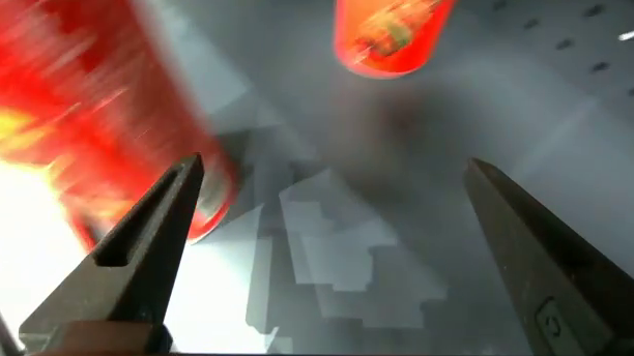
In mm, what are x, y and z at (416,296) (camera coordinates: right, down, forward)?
(53, 63, 179)

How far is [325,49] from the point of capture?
26.0 centimetres

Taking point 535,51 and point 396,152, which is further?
point 535,51

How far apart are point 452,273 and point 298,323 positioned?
8.7 centimetres

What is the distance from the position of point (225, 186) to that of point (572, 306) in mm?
162

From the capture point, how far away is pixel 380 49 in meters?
0.227

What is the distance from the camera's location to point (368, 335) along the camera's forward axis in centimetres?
16.9

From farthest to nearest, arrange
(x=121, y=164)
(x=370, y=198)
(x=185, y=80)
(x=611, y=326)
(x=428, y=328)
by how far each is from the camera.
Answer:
(x=185, y=80), (x=370, y=198), (x=428, y=328), (x=121, y=164), (x=611, y=326)

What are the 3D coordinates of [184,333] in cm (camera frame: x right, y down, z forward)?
(-6.6, 7.8, 16.6)

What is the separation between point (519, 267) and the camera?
90 mm

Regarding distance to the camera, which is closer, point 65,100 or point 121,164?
point 65,100

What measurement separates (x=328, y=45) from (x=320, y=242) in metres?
0.159

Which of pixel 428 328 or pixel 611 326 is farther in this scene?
pixel 428 328

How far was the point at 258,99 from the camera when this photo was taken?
0.774 ft

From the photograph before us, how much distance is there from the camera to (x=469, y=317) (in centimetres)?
17.5

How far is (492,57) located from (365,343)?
9.01 inches

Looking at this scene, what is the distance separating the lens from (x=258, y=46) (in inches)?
10.28

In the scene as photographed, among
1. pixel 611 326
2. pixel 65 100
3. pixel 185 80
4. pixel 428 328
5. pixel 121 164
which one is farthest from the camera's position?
pixel 185 80

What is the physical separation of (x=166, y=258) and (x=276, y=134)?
5.63 inches

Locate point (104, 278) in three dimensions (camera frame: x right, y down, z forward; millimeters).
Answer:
(-46, 22, 71)

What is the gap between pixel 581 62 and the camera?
260mm

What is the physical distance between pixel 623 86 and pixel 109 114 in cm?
33.3

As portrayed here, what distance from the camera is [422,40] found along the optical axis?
223mm
